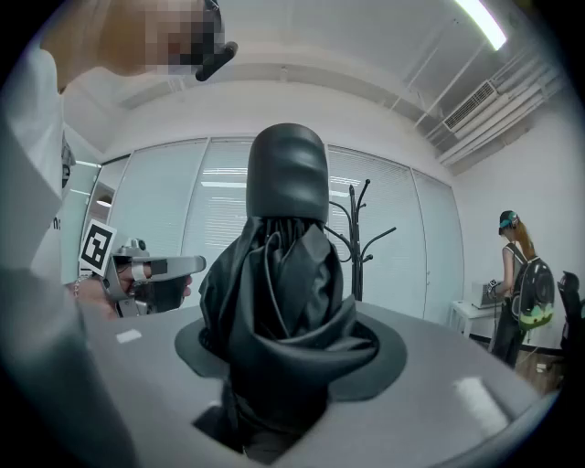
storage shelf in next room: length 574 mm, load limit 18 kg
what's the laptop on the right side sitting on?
The laptop is on a white desk.

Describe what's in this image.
A fisheye view of an office with a black device wrapped in dark fabric in the foreground, a person on the left with a handheld gripper carrying a square marker, and someone wearing a backpack standing at a white desk on the right.

What's the distance from my viewpoint to the surface at [229, 151]? Answer in a sentence.
The depth is 1.17 m.

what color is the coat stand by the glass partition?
The coat stand is black.

Is the surface at [199, 244] located more distant from the camera compared to the surface at [375, 143]?
No

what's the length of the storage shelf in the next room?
The storage shelf is 574 mm long.

Quick one: depth of the coat rack located at [355, 239]? Tell me briefly.
Somewhere near 0.69 m.

Tell me the distance from the viewpoint to the surface at [395, 160]. Answer in a sentence.
That's 1.30 m.

